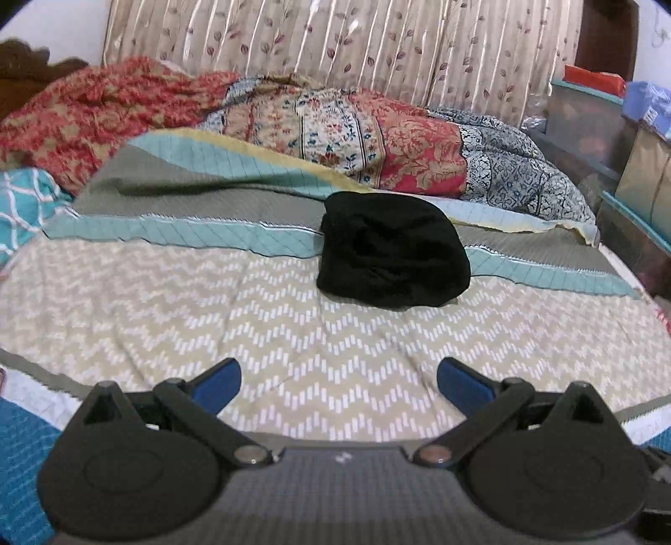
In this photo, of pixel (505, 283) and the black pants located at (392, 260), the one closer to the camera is the black pants located at (392, 260).
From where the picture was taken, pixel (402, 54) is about 101.6 cm away.
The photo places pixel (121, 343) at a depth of 26.8 cm.
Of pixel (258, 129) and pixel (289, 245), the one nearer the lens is pixel (289, 245).
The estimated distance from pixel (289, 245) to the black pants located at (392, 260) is 16.9 cm.
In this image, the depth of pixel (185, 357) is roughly 27.8 cm.
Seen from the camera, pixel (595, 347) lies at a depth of 37.0 cm.
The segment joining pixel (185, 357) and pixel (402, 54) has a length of 134.3 cm.
